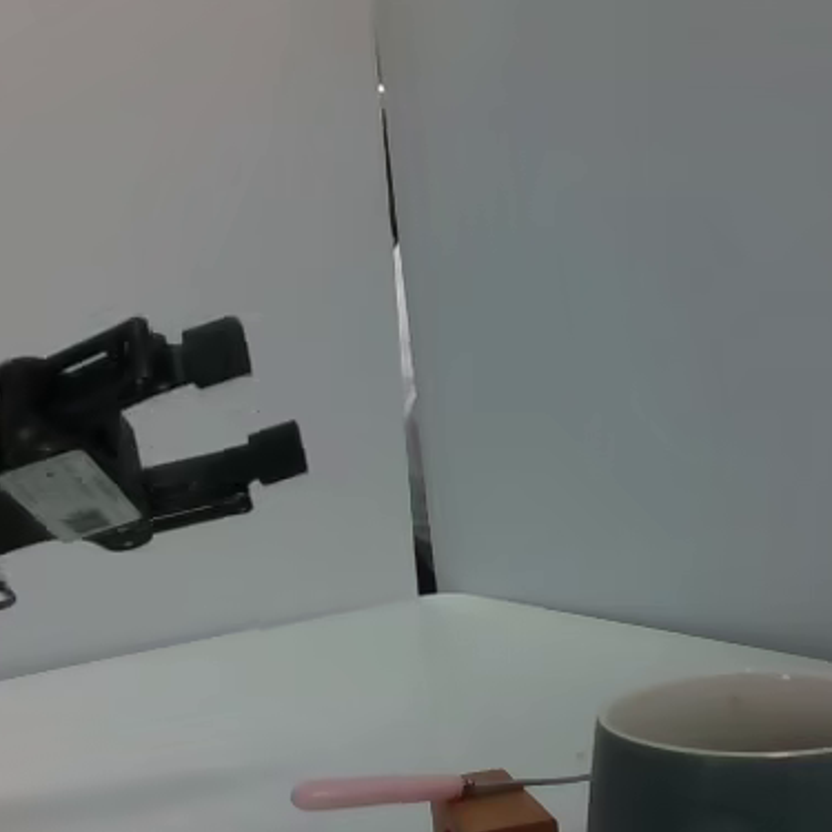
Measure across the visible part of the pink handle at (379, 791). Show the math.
Actual size ≈ 6.1 cm
Edge pixels: (291, 796), (464, 787)
Apparent size = sqrt((464 - 291)^2 + (796 - 787)^2) = 173 px
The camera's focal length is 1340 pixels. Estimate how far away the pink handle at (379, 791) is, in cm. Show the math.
Depth = focal length * actual size / apparent size = 1340 * 6.1 / 173 = 47.2 cm
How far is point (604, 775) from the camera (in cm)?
33.0
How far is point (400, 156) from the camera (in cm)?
101.6
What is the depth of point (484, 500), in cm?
100.8
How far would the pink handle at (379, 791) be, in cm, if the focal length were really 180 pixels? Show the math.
Depth = focal length * actual size / apparent size = 180 * 6.1 / 173 = 6.3 cm
